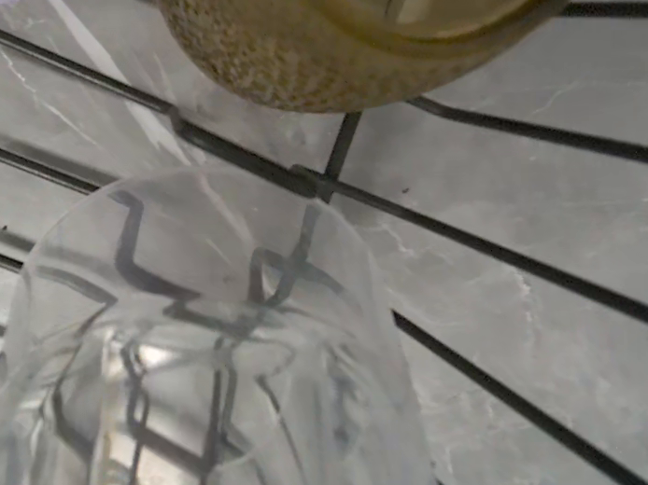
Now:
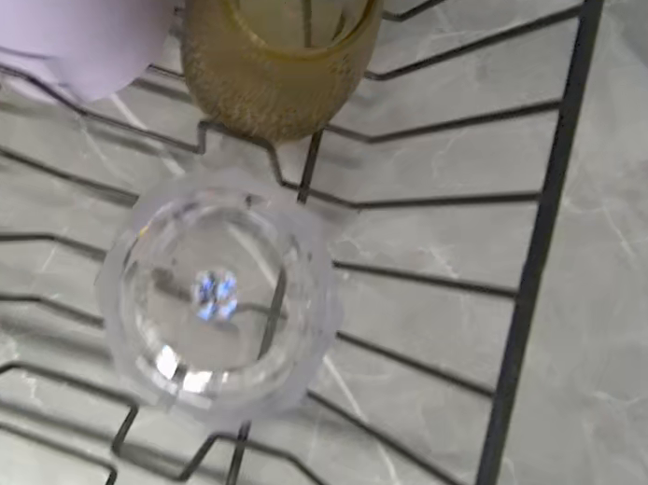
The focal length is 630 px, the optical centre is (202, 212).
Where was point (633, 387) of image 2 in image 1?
out of view
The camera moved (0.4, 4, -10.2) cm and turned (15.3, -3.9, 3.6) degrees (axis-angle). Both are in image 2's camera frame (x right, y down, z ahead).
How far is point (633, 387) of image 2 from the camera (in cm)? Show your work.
Same point in image 1: out of view, so can't triangulate
Estimated depth ≈ 27.5 cm
